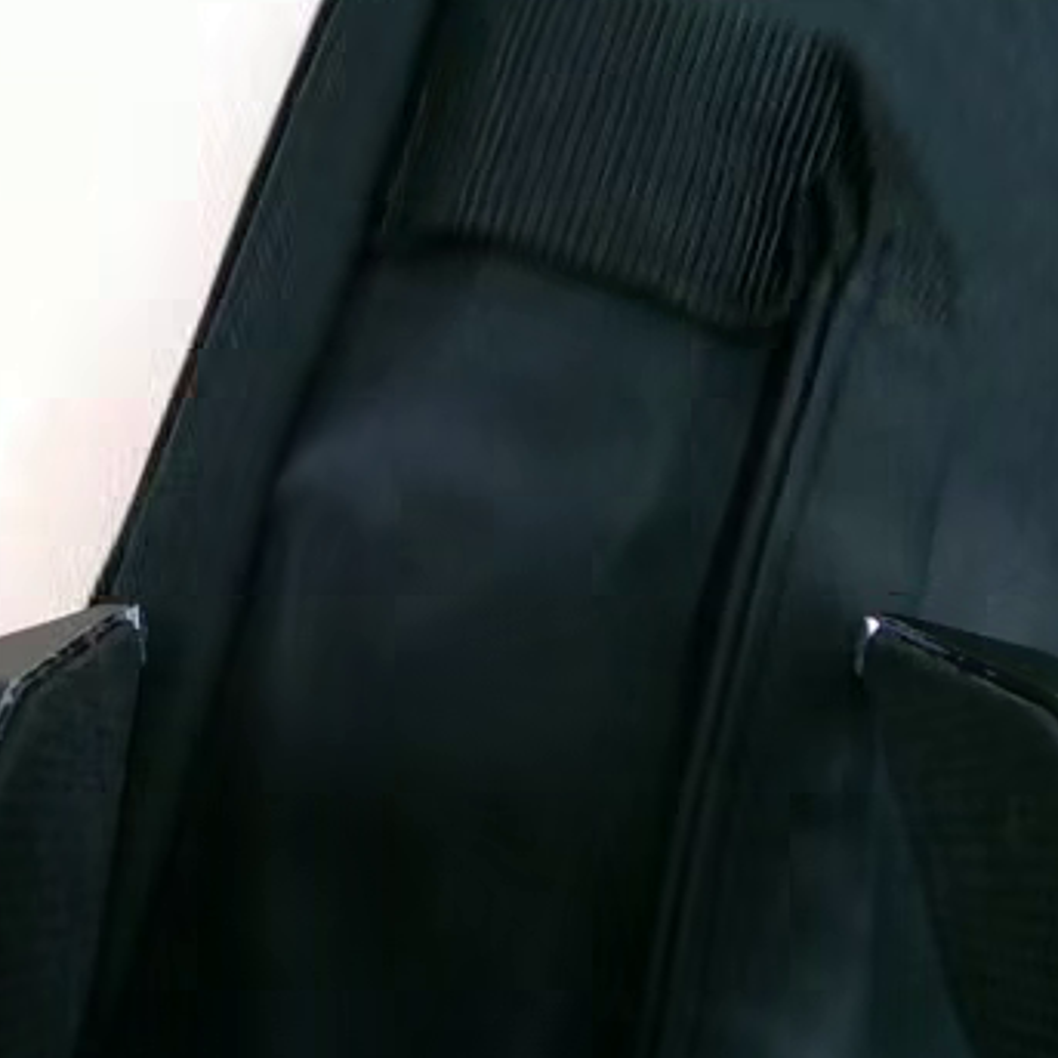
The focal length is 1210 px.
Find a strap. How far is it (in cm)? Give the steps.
Position in the image: (643, 146)
Edges: (424, 94), (831, 196)
Size in pixels = √((831 - 424)² + (196 - 94)²) = 420 px
True size ≈ 4.0 cm
Depth = focal length · true size / size in pixels = 1210 · 4.0 / 420 = 11.5 cm
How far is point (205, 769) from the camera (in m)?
0.096
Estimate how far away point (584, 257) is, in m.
0.111
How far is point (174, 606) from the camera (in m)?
0.098
